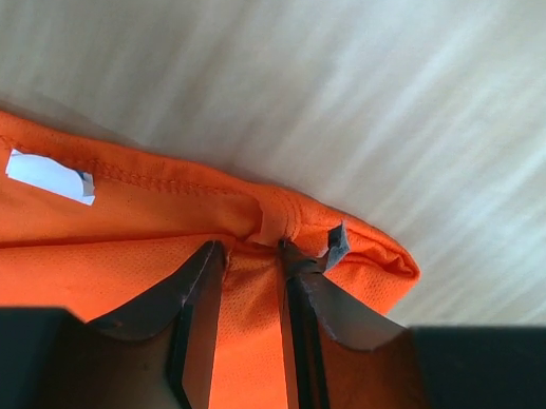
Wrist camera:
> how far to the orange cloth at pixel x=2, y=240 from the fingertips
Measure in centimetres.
9.0
